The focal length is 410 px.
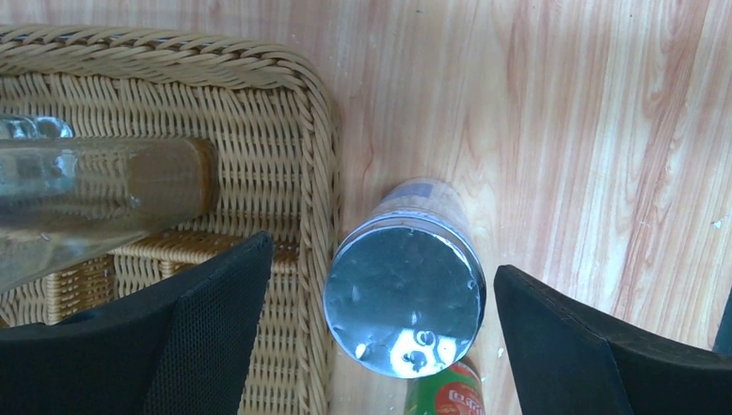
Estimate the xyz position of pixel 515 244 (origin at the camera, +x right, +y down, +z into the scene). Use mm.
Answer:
(103, 25, 275)

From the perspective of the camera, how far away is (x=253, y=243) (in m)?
0.136

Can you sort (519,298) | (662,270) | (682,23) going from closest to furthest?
(519,298), (682,23), (662,270)

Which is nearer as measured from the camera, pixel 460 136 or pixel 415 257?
pixel 415 257

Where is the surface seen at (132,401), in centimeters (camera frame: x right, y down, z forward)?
(-3.8, 3.2, 6.7)

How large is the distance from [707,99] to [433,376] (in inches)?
9.58

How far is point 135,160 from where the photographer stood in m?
0.218

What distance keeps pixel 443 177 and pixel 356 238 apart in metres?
0.152

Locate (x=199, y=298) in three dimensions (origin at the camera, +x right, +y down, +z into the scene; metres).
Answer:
(-0.038, 0.021, 0.095)

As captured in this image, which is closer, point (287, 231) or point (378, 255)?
point (378, 255)

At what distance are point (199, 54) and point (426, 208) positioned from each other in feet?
0.523

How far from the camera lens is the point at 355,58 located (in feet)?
0.900

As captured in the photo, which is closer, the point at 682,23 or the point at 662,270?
the point at 682,23

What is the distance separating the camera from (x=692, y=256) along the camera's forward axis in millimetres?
255

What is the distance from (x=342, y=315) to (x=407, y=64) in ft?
0.609

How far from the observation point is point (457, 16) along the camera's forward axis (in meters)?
0.258

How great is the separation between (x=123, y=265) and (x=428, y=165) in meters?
0.251

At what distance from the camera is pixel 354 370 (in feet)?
1.025

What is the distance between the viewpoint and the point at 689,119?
0.243 m

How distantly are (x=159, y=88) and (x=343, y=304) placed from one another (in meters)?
0.234

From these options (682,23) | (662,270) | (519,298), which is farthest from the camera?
(662,270)

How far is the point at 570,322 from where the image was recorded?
0.292 ft

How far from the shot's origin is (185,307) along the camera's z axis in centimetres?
8.8
